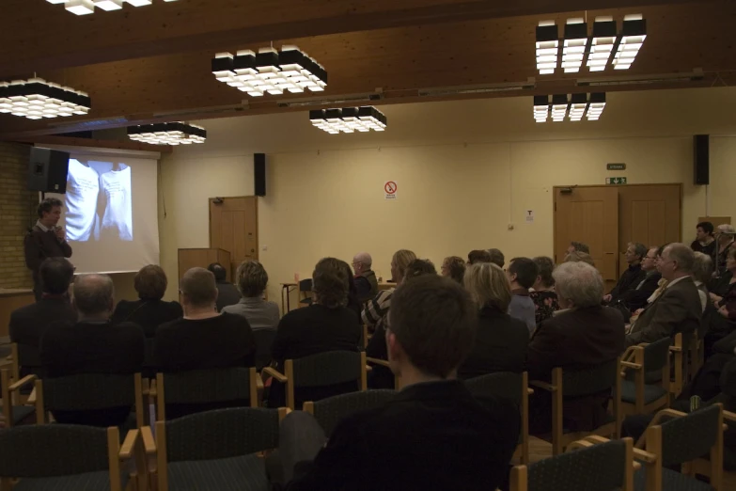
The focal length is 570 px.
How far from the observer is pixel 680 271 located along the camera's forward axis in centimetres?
418

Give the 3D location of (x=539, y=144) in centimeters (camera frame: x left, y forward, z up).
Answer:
(-283, 937, 167)

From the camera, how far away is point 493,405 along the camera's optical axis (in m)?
1.41

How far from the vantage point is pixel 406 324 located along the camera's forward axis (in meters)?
1.35

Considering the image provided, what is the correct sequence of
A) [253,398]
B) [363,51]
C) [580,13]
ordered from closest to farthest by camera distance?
1. [253,398]
2. [580,13]
3. [363,51]

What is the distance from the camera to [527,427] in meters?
2.94

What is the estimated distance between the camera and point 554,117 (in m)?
8.22

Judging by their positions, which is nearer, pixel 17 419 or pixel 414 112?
pixel 17 419

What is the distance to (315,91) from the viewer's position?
709cm

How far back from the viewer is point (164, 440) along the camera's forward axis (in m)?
1.91

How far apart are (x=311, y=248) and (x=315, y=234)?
0.88 ft

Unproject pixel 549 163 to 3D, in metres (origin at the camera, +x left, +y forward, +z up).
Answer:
(-2.99, 9.34, 1.36)

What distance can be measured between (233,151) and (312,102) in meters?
3.71

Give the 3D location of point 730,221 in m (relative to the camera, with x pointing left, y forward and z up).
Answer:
(-5.58, 8.71, 0.37)

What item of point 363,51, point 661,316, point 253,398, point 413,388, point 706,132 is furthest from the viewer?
point 706,132

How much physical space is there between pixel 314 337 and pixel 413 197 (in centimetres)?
693

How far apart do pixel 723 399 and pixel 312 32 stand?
4.02m

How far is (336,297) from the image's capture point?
329 centimetres

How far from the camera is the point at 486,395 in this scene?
1465mm

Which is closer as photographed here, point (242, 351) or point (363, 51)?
point (242, 351)

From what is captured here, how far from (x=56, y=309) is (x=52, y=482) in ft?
5.91

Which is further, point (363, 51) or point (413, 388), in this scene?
point (363, 51)

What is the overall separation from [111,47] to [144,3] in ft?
5.04
